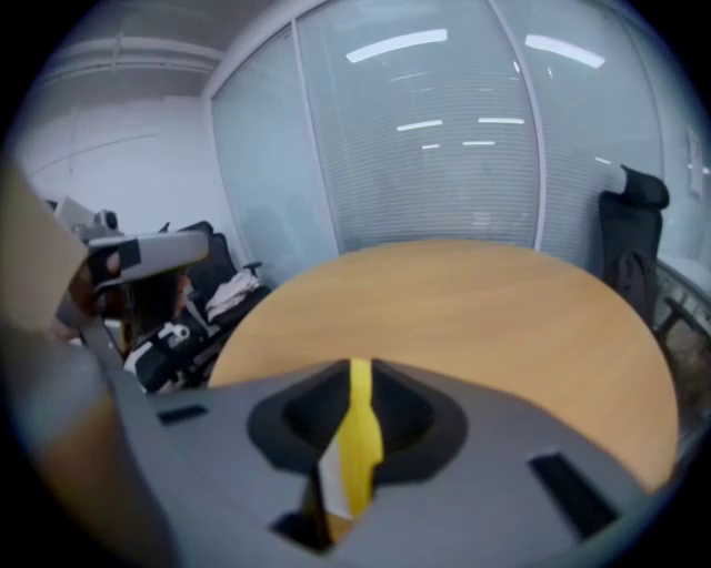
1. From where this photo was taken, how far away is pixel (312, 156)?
Its depth is about 78.7 cm.
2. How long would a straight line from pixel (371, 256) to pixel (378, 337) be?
Roughly 44.9 cm in a straight line.
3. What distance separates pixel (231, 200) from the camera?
That's 122.0 cm.
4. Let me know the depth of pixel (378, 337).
Looks like 25.6 cm.
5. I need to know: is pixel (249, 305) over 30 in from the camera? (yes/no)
Yes
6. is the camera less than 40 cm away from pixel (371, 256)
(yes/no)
No
